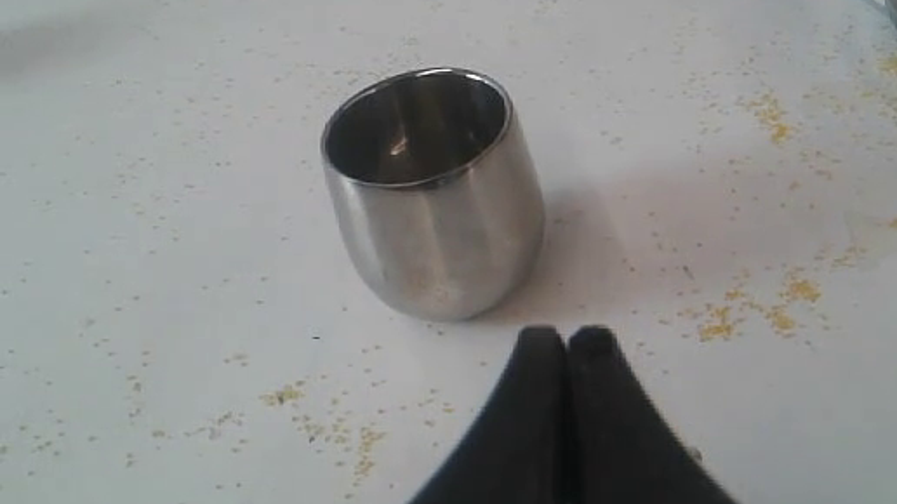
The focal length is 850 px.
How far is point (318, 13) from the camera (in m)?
0.528
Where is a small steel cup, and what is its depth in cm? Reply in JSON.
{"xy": [445, 247], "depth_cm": 28.2}
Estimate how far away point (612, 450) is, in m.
0.085
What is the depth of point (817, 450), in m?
0.261
